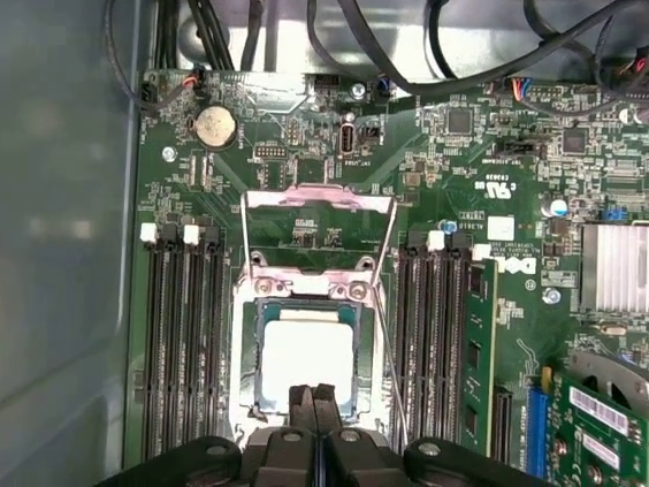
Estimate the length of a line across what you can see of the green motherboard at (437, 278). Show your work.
Actual size ≈ 23.4 cm
Edges: (133, 266), (610, 286)
Size in the image = √((610 − 133)² + (286 − 266)²) = 477 px
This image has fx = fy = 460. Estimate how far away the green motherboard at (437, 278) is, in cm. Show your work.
Depth = focal length × actual size ÷ size in the image = 460 × 23.4 ÷ 477 = 22.6 cm
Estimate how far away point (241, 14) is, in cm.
25.2
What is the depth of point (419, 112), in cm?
23.1
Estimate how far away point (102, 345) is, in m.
0.21
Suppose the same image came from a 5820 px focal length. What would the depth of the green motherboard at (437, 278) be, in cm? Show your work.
Depth = focal length × actual size ÷ size in the image = 5820 × 23.4 ÷ 477 = 285.5 cm
